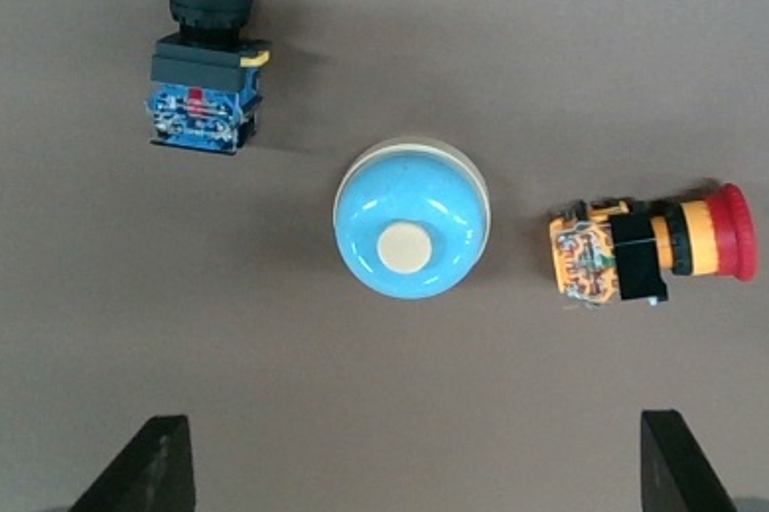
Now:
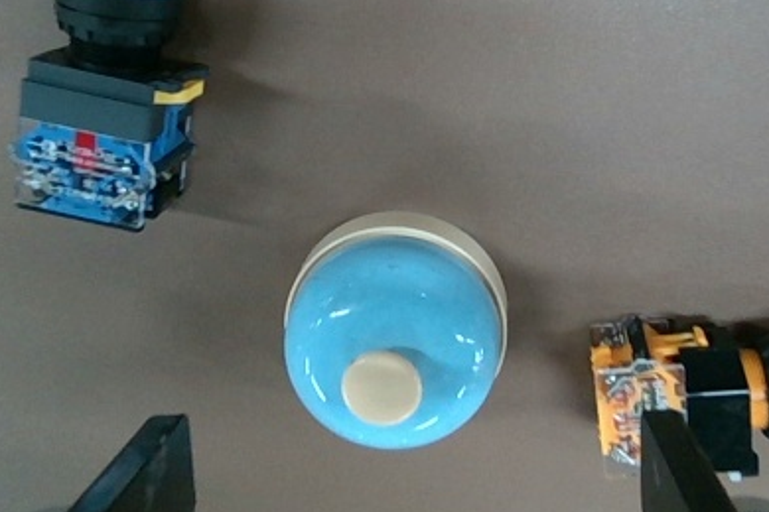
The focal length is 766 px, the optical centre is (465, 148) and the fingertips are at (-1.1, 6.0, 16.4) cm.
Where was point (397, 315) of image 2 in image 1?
[412, 201]
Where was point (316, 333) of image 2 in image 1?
[357, 216]
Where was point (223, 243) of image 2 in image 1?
[286, 166]
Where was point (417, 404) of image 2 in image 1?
[428, 258]
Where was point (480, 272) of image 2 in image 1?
[467, 172]
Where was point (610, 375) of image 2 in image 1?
[561, 235]
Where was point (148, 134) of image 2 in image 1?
[237, 87]
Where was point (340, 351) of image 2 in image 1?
[373, 226]
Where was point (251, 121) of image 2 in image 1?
[300, 79]
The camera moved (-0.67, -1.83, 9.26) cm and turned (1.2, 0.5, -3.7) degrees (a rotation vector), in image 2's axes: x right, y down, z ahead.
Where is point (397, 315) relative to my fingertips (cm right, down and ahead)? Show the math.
Match in image 1: (412, 201)
Lens distortion: small
With the camera's turn undone = (412, 201) rotated by (-1.2, -0.5, 3.7) degrees = (401, 213)
Disparity in y = 213 - 315 = -102 px
Pixels from centre = 213 - 148 = 65 px
Depth = (focal length × move down - pixels from centre × move ahead) / disparity = (766 × (-1.83) - 65 × 9.26) / (-102) = (-1401.78 - 601.9) / (-102) = -2003.68 / (-102) = 19.6 cm
Right of the camera = (x - centre x) × depth / focal length = (397 - 465) × 19.6 / 766 = -1.7 cm
Down from the camera = (y - centre y) × depth / focal length = (315 - 148) × 19.6 / 766 = 4.3 cm
From the fingertips = (right, down, depth) - fingertips = (-1.7, 4.3, 19.6) - (-1.1, 6.0, 16.4) = (-0.6, -1.7, 3.2) cm
Between the fingers? no
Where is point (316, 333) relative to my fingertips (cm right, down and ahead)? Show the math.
Match in image 1: (357, 216)
Lens distortion: small
With the camera's turn undone = (357, 216) rotated by (-1.2, -0.5, 3.7) degrees = (345, 225)
Disparity in y = 225 - 333 = -108 px
Pixels from centre = 225 - 148 = 77 px
Depth = (focal length × move down - pixels from centre × move ahead) / disparity = (766 × (-1.83) - 77 × 9.26) / (-108) = (-1401.78 - 713.02) / (-108) = -2114.8 / (-108) = 19.6 cm
Right of the camera = (x - centre x) × depth / focal length = (316 - 465) × 19.6 / 766 = -3.8 cm
Down from the camera = (y - centre y) × depth / focal length = (333 - 148) × 19.6 / 766 = 4.7 cm
From the fingertips = (right, down, depth) - fingertips = (-3.8, 4.7, 19.6) - (-1.1, 6.0, 16.4) = (-2.7, -1.3, 3.2) cm
Between the fingers? no
